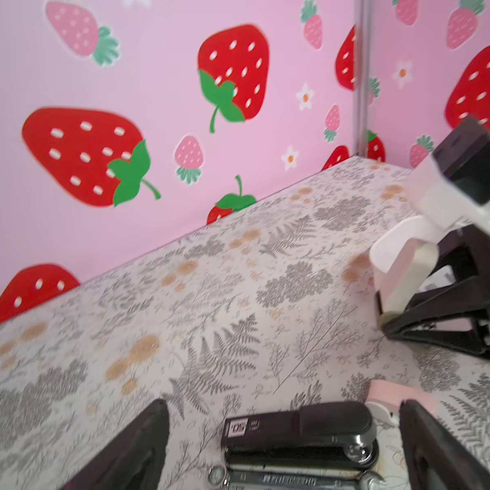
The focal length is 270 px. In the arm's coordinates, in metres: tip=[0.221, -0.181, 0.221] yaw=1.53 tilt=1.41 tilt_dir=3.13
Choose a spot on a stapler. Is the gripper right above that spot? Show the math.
Stapler: pixel (326, 434)
Spot straight below the gripper: below the image
Offset right in the image ≈ 0.014 m
Offset up in the image ≈ 0.059 m
Image right, in the arm's axes = (cos(yaw), sin(yaw)) = (cos(1.53), sin(1.53)) = (0.041, 0.999)
Image up, in the arm's axes = (-sin(yaw), cos(yaw)) = (-0.999, 0.041)
Move = offset right × image right + offset up × image up = 0.014 × (0.041, 0.999) + 0.059 × (-0.999, 0.041) = (-0.058, 0.016) m
New position = tip + move = (0.221, -0.181) + (-0.058, 0.016) = (0.163, -0.165) m
Length of the move = √((-0.058)² + 0.016²) = 0.060 m
Lined up (within 0.02 m)? 0.060 ≥ 0.02, so no
